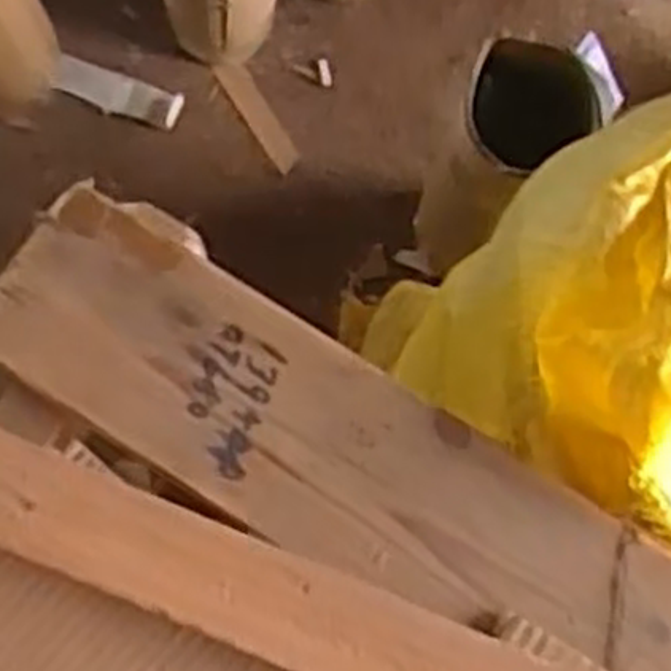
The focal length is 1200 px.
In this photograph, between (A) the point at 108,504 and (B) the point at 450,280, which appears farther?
(B) the point at 450,280

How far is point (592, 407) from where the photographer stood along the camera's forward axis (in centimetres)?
54.5

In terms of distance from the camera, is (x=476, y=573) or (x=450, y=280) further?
(x=450, y=280)

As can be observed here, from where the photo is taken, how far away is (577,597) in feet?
1.734

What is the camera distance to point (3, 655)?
1.701 feet

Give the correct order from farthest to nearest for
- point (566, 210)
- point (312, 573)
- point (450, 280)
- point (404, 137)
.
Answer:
point (404, 137)
point (450, 280)
point (566, 210)
point (312, 573)

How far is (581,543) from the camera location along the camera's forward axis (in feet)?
1.746

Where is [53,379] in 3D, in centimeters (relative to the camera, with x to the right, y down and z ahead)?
(-12.8, 2.0, 55.2)

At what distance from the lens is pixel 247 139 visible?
4.465 feet

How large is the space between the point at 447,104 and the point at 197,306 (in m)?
0.847

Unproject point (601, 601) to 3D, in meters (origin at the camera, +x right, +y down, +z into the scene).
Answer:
(0.117, 0.117, 0.528)

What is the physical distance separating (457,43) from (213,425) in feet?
3.063

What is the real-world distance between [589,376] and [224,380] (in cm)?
16.5

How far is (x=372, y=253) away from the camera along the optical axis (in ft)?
4.426

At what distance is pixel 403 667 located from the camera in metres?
0.499

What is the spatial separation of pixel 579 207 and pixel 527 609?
20.5 cm

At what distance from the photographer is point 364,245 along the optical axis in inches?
53.13

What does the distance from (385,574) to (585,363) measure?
129 millimetres

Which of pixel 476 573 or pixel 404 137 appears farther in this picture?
pixel 404 137

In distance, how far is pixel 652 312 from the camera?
0.537m

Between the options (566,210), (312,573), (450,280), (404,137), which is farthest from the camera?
(404,137)

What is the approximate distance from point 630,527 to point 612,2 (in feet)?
3.096

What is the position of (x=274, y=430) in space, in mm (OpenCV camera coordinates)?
(-27, 42, 541)
